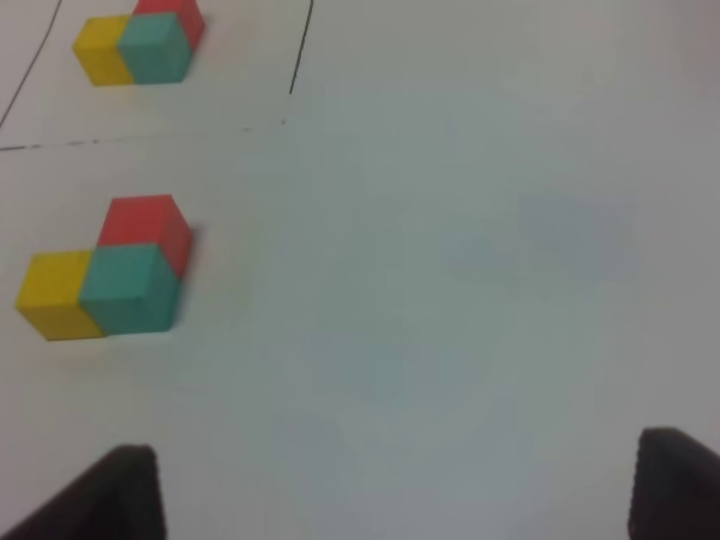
how far left or right do the fingers have to go to be in line with the red block located at (143, 219)
Measure in inches. A rough figure will do. Don't use digits.
Answer:
Five inches left
For alignment with the teal block located at (130, 291), would you move the gripper left or right?
Answer:
Left
left or right to line up w/ the yellow block located at (47, 300)?
Answer:
Left
What's the camera's distance to the yellow block located at (47, 300)? Measure in inches. A rough figure will do. Don't use digits.
Answer:
Sixteen inches
In this picture, how far from the camera is the red block located at (143, 219)? Measure in inches. A rough figure will do. Don't use digits.
Answer:
Seventeen inches
